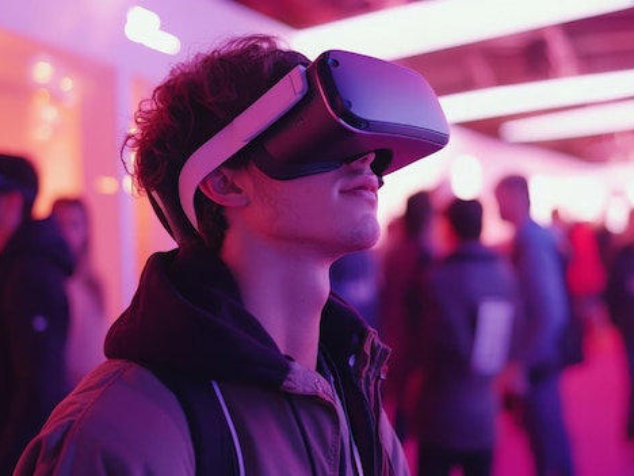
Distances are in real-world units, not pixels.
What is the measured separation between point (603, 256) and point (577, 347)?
171 inches

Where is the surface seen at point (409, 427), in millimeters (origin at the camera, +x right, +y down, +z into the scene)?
(411, 840, 3711)

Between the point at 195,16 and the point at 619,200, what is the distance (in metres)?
15.9

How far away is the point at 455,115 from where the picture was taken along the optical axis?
357 inches

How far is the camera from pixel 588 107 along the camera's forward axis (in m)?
10.9

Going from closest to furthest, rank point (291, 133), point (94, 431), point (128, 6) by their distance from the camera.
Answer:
1. point (94, 431)
2. point (291, 133)
3. point (128, 6)

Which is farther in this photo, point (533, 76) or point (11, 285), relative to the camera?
point (533, 76)

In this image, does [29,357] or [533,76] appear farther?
[533,76]

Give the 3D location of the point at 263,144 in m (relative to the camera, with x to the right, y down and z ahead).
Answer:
(-0.07, -0.13, 1.15)

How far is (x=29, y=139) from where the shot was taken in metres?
4.34

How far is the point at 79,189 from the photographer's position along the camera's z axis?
408 centimetres

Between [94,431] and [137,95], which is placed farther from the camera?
[137,95]

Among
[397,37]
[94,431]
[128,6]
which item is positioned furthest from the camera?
[397,37]

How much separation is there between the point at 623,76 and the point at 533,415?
5858 mm

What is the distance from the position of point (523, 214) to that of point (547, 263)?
251mm

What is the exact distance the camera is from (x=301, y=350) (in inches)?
48.4

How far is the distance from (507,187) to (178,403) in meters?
3.02

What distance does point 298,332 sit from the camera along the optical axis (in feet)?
4.01

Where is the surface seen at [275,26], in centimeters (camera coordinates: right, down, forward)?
(-22, -113, 453)

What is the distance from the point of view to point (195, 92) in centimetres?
119

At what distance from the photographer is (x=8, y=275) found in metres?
2.28

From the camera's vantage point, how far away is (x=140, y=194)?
1411mm

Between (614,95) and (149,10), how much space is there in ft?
24.4
